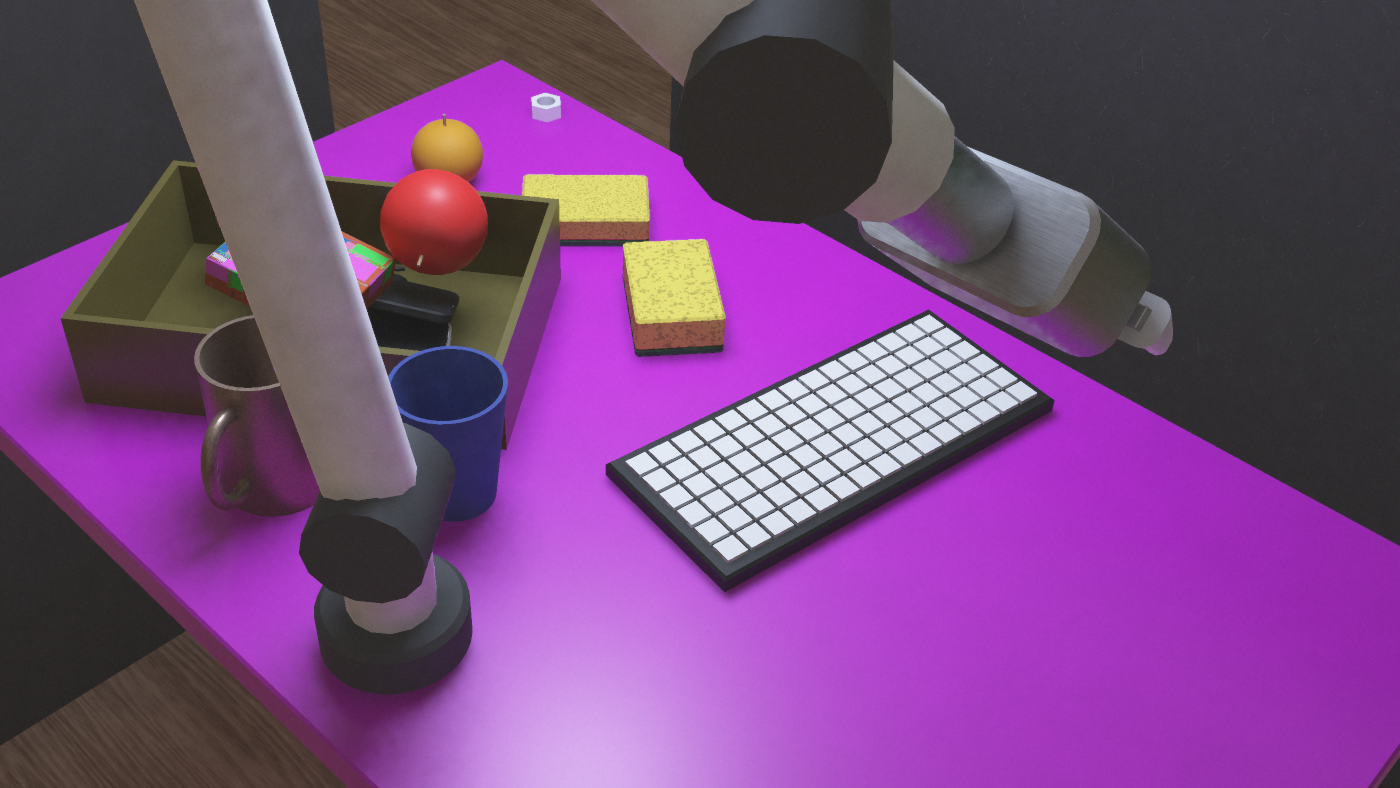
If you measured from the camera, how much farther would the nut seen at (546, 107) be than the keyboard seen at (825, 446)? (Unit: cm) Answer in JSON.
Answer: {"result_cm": 33.3}
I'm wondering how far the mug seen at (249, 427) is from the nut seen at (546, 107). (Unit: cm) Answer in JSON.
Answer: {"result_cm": 53.2}
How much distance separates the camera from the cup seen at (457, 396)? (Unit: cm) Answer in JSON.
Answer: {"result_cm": 101.1}
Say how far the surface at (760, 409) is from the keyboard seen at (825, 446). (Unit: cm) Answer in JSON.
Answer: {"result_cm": 5.6}
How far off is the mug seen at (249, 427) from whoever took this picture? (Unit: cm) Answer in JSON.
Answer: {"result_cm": 95.3}
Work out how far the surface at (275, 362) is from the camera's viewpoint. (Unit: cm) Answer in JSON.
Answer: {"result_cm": 76.9}
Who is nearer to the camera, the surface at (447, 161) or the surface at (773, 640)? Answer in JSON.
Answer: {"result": "surface at (773, 640)"}
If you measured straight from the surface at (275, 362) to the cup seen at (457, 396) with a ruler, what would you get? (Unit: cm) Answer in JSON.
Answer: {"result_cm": 24.9}
